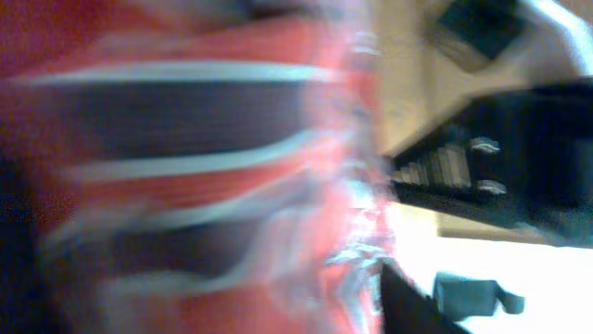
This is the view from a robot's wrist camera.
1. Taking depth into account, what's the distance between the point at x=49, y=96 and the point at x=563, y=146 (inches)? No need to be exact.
7
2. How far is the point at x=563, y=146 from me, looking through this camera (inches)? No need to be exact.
5
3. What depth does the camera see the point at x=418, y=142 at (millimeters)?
159
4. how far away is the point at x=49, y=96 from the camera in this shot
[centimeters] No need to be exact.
6
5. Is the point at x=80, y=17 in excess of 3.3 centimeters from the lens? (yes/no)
yes
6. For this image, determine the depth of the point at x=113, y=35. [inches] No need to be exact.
3
